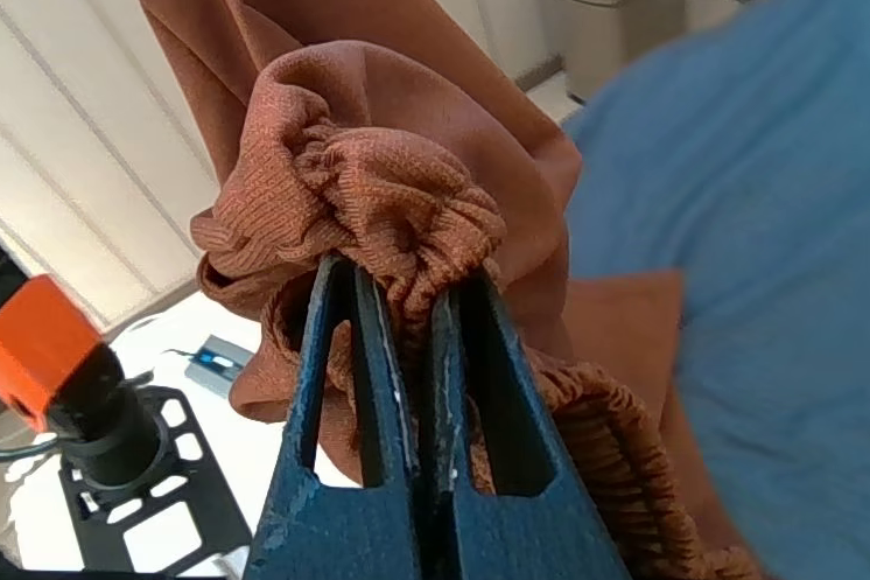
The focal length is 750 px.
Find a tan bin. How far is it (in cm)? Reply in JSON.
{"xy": [623, 18], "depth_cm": 140.2}
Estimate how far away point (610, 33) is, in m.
1.398
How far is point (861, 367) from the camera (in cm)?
52.6
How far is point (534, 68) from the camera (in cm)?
151.7
